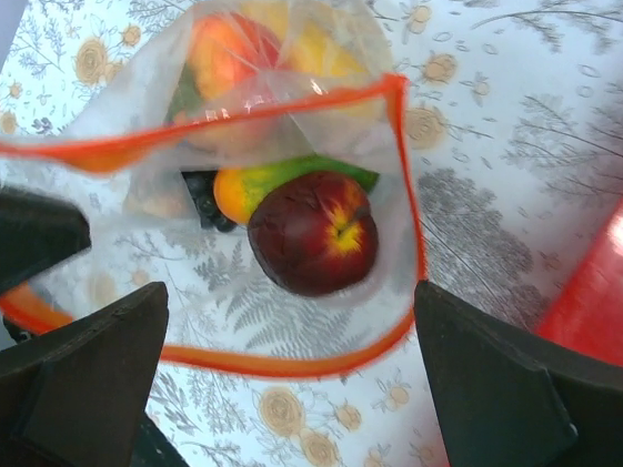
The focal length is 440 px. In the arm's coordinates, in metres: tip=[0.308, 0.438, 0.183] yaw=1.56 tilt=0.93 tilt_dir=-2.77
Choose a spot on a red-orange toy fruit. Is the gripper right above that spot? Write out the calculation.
Red-orange toy fruit: at (312, 232)
Where the gripper would land: (360, 270)
Offset right in the image ~ -0.019 m
Offset up in the image ~ 0.020 m
Image right, in the arm's axes = (cos(yaw), sin(yaw)) = (cos(1.56), sin(1.56)) = (0.011, 1.000)
Image up, in the arm's axes = (-sin(yaw), cos(yaw)) = (-1.000, 0.011)
Move = offset right * image right + offset up * image up = -0.019 * (0.011, 1.000) + 0.020 * (-1.000, 0.011) = (-0.020, -0.019) m
Goal = tip + move = (0.308, 0.438) + (-0.020, -0.019) = (0.288, 0.419) m
Distance to move = sqrt((-0.020)**2 + (-0.019)**2) = 0.028 m
Lined up (within 0.02 m)? 0.028 >= 0.02, so no
